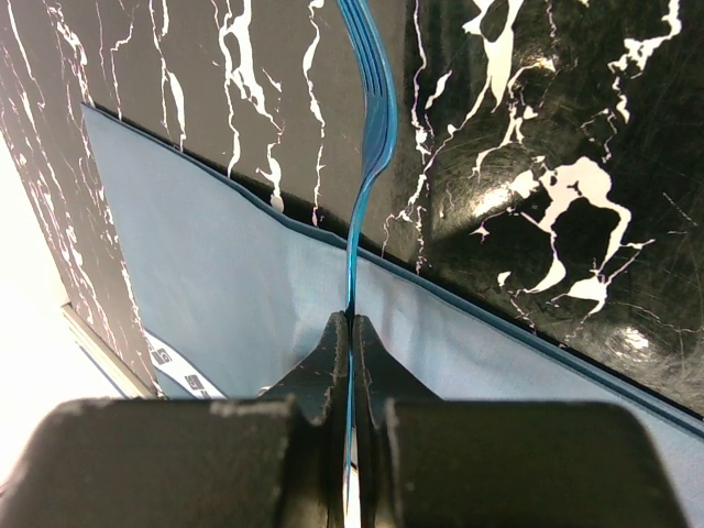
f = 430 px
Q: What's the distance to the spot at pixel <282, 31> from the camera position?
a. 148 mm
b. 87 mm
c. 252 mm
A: a. 148 mm
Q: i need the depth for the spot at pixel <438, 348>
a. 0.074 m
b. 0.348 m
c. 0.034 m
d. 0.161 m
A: d. 0.161 m
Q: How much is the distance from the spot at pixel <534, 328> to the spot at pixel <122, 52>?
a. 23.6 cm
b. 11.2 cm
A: a. 23.6 cm
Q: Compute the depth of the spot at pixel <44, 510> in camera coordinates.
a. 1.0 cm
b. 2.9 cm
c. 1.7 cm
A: b. 2.9 cm
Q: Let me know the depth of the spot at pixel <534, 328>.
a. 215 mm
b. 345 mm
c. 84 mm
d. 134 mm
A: d. 134 mm
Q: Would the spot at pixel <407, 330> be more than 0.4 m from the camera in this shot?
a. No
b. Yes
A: a. No
